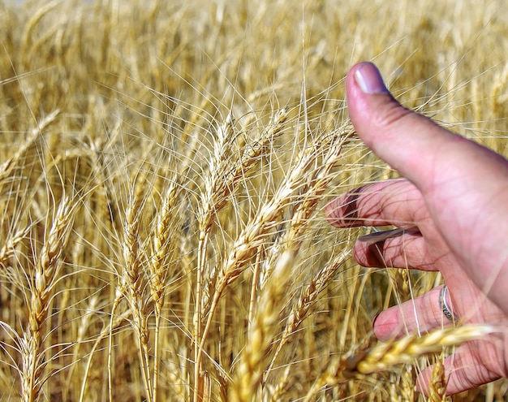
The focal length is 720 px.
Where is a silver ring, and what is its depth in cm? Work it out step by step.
Location: (445, 305)
Edge pixels: (441, 289), (452, 322)
Apparent size = sqrt((452 - 441)**2 + (322 - 289)**2) = 35 px
True size ~ 2.0 cm
Distance from the camera = focal length * true size / apparent size = 720 * 2.0 / 35 = 41.1 cm
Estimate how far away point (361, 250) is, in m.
0.409
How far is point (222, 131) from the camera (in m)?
0.375
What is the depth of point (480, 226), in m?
0.327
